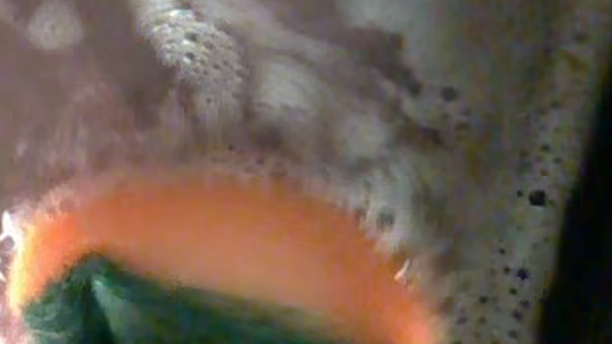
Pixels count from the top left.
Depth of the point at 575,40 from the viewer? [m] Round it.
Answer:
0.09m
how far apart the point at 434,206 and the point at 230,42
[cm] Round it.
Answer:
4cm
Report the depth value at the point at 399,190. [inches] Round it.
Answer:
4in
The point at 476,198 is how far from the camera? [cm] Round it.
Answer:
9cm
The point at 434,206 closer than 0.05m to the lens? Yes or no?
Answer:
no
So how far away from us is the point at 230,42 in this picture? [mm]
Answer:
81mm
